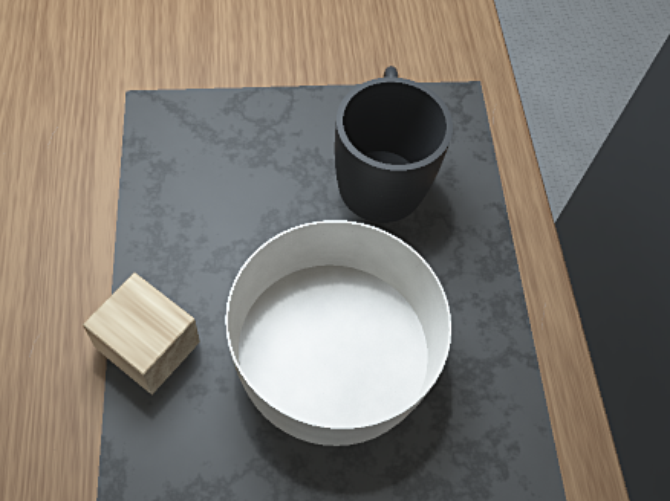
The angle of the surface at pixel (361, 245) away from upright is 4°.
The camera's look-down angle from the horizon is 62°.
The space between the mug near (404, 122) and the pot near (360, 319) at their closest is 34 millimetres.
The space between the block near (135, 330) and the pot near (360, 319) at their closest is 24 millimetres.
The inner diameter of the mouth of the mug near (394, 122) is 76 millimetres.
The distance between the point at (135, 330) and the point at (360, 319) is 168 millimetres.
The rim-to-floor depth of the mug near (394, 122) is 82 millimetres.
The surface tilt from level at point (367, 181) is 88°.
